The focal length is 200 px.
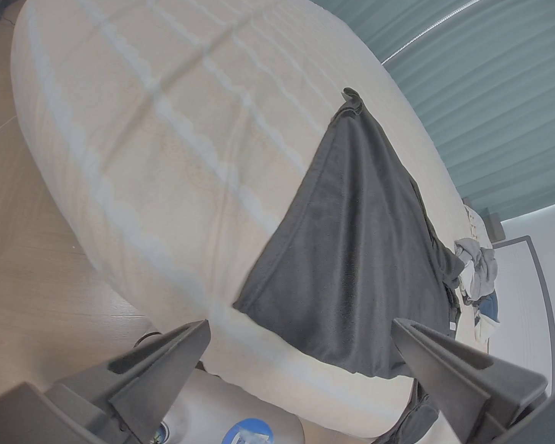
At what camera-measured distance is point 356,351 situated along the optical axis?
158mm

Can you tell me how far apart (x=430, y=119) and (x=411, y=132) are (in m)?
0.944

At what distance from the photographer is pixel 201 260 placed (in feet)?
0.396

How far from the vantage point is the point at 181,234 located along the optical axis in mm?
119

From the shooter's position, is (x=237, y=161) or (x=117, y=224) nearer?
(x=117, y=224)

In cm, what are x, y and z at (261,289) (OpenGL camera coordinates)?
(-1.1, -4.6, -13.2)

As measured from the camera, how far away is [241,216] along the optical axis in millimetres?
144

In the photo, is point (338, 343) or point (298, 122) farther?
point (298, 122)

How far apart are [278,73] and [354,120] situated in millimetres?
143

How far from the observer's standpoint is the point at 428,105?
1075 mm

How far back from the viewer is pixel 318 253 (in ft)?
0.548

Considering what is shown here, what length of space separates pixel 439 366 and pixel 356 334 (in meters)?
0.130

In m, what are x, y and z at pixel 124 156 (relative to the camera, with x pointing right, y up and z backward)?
(-0.102, 0.043, -0.111)

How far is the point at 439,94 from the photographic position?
3.208ft

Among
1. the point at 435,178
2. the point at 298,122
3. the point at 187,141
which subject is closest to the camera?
the point at 187,141

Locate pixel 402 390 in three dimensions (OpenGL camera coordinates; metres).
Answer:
(0.164, -0.230, -0.182)

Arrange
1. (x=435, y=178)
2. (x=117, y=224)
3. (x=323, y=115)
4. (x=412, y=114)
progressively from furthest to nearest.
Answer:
(x=412, y=114) → (x=435, y=178) → (x=323, y=115) → (x=117, y=224)

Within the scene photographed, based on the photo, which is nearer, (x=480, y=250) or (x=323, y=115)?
(x=323, y=115)

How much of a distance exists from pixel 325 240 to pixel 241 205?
82 mm

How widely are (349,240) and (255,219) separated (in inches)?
4.11

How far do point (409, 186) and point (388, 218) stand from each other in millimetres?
141

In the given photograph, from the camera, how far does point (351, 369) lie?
0.493 ft

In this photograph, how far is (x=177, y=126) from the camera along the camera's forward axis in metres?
0.136
